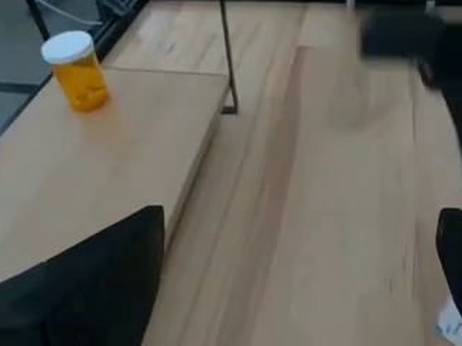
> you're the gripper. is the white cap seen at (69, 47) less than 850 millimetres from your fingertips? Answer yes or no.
Yes.
